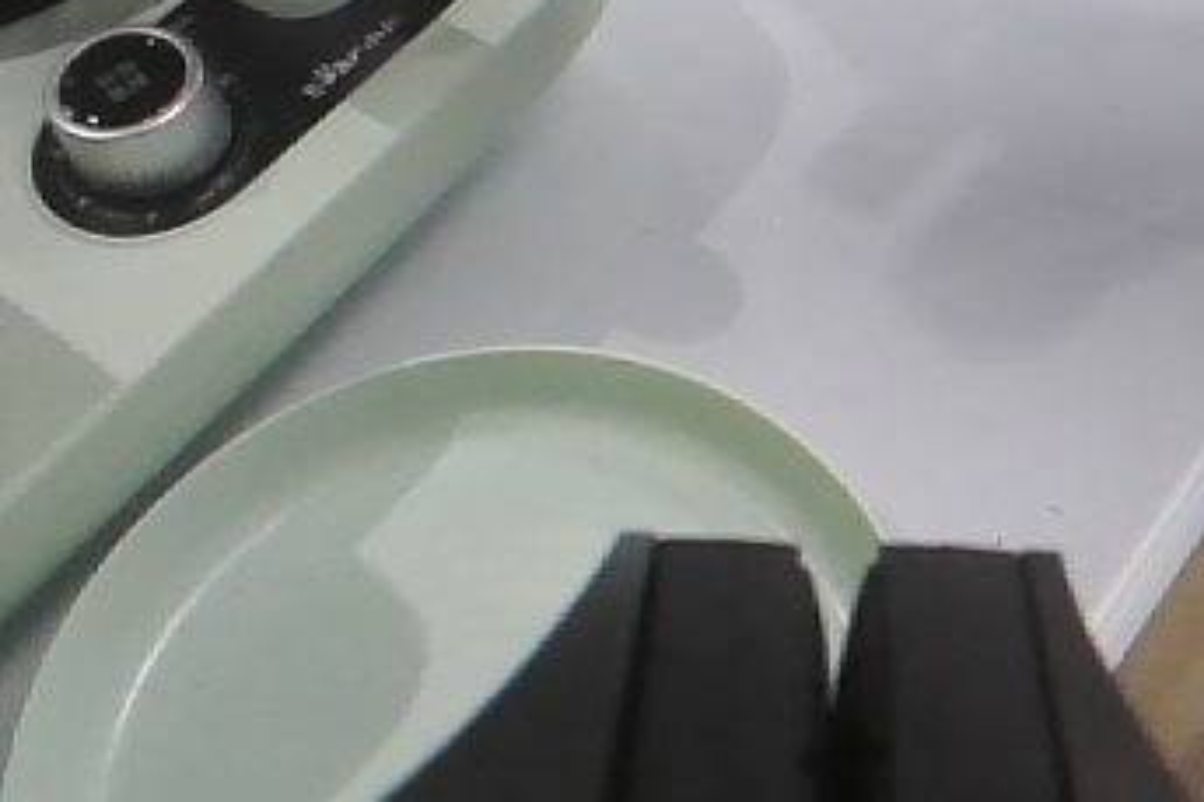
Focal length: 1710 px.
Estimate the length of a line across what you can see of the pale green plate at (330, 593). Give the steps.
True size ≈ 16.9 cm
Edge pixels: (4, 780), (782, 427)
Size in pixels = √((782 - 4)² + (780 - 427)²) = 854 px
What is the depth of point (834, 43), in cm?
47.3
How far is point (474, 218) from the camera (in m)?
0.440
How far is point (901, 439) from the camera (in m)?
0.404
